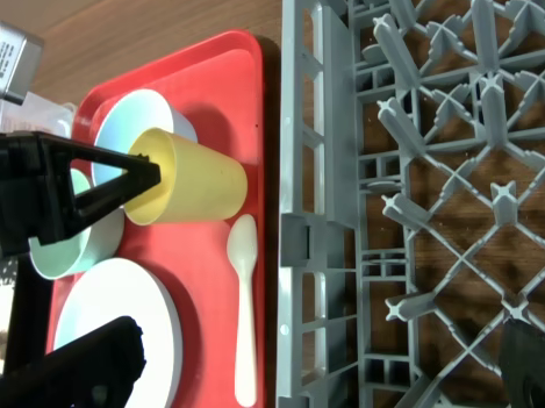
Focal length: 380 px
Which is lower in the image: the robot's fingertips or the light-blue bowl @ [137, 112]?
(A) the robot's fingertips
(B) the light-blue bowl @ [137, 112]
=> A
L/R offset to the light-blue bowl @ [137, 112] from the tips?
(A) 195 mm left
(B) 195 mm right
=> A
